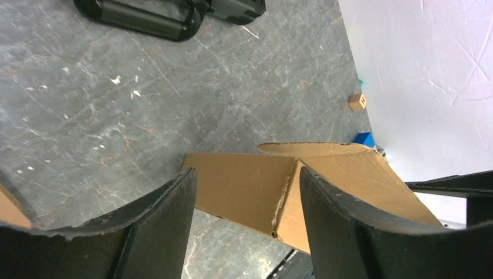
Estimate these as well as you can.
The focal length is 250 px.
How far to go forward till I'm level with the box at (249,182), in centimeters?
2.8
